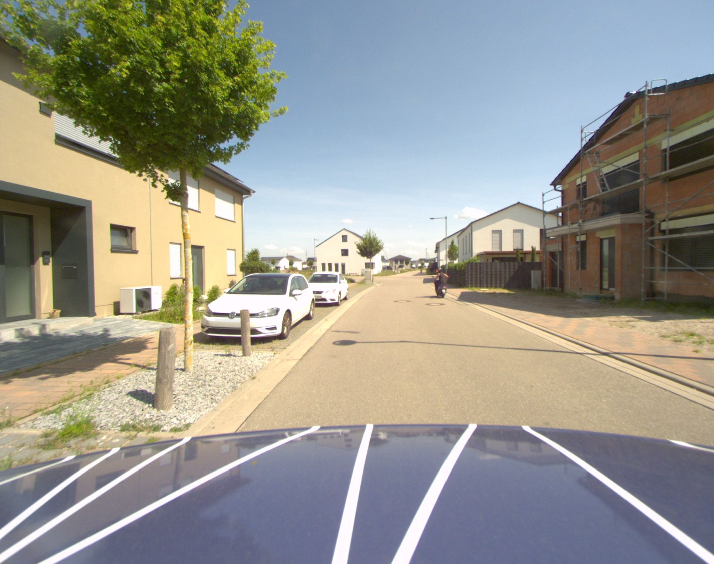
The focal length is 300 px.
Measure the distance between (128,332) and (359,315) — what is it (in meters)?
6.67

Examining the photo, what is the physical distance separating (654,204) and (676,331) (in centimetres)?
637

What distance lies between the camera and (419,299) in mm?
16120

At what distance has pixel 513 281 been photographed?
2037 centimetres

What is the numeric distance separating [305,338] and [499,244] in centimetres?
2693

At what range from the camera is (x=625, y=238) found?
10467mm

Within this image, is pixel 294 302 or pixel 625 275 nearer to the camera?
pixel 294 302

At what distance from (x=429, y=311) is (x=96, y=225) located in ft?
35.8

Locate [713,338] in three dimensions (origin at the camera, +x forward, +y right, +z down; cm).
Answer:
(578, 715, 113)

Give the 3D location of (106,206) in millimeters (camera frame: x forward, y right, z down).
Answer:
(9188, -7280, -2207)

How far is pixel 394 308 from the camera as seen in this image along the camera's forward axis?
42.7 feet

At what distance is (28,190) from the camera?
7.26 metres

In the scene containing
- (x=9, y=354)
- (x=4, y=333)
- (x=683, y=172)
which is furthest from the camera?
(x=683, y=172)

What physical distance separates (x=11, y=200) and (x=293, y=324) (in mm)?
5934

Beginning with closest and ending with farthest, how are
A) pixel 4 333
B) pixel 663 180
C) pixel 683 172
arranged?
pixel 4 333
pixel 683 172
pixel 663 180

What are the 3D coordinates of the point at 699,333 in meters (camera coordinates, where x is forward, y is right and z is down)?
(6.32, 7.49, 1.12)

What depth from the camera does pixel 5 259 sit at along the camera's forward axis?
7189 mm

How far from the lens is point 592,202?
1245 centimetres

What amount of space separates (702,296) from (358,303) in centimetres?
1222

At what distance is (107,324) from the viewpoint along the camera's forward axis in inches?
337

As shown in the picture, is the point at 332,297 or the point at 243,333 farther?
the point at 332,297

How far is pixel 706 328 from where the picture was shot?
6.58 metres

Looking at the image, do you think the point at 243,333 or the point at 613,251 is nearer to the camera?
the point at 243,333
